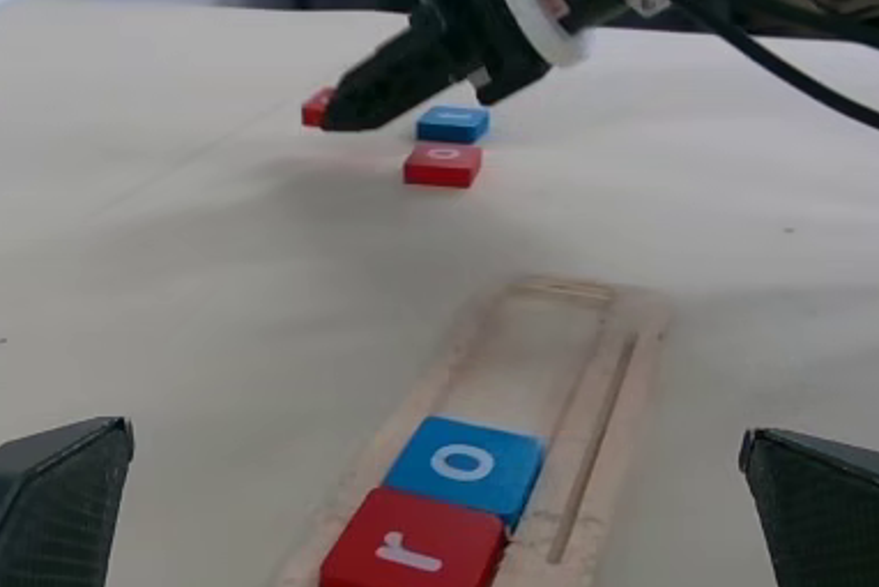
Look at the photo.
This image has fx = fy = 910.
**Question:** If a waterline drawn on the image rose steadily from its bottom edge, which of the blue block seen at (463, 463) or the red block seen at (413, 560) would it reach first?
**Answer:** the red block

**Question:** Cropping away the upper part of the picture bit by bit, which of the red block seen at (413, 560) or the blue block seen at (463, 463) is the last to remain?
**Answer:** the red block

